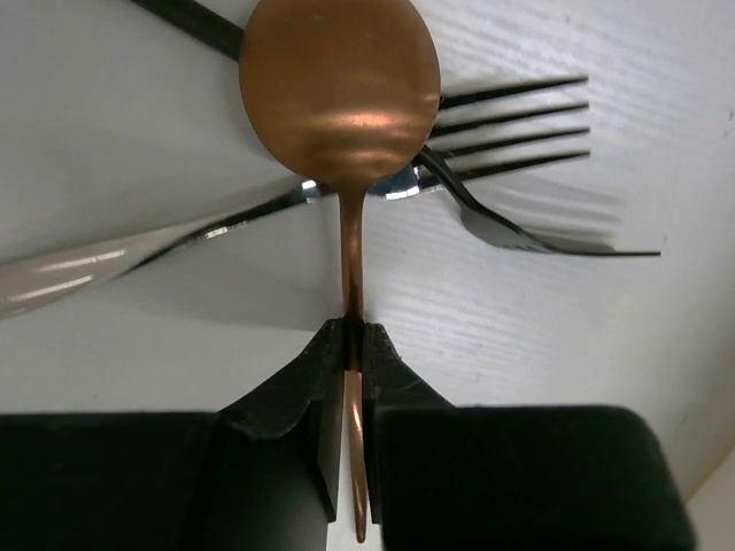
### Given the spot at column 549, row 293 and the copper spoon near column 339, row 86, return the one closer to the camera.
The copper spoon near column 339, row 86

### Given the spot at column 345, row 467 and the spot at column 609, row 239, return the one closer to the camera.
The spot at column 345, row 467

### Given the spot at column 703, row 519 and the black fork near column 488, row 225, return the one closer to the camera.
The black fork near column 488, row 225

### Given the spot at column 342, row 142 and the spot at column 488, row 462, return the one closer to the camera.
The spot at column 488, row 462

### Find the distance between the spot at column 340, row 387 and the camera. Use mm.
117 mm

### Measure the straight-line distance from the black fork near column 488, row 225 to the copper spoon near column 339, row 86. Use mm.
64 mm

